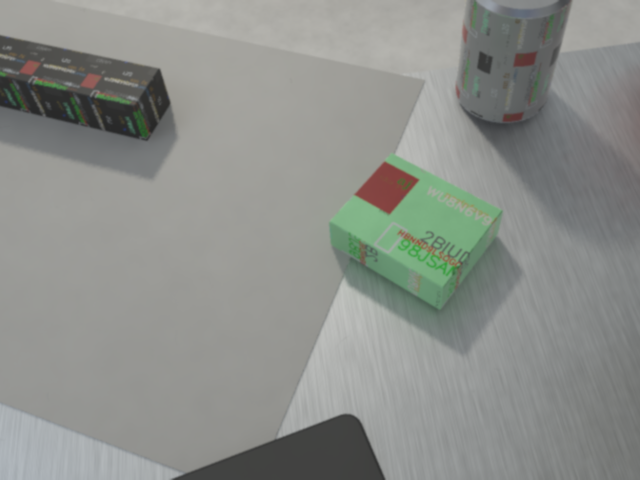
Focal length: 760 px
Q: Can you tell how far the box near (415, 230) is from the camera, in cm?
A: 51.1
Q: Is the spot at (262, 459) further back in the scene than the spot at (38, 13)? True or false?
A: False.
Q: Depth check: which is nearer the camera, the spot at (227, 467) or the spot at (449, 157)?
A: spot at (227, 467)
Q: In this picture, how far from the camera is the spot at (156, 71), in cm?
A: 59.9
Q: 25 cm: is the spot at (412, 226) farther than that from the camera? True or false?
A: True.
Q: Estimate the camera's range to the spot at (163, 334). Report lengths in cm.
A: 51.1
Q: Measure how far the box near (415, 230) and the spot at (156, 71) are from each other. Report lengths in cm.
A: 24.7
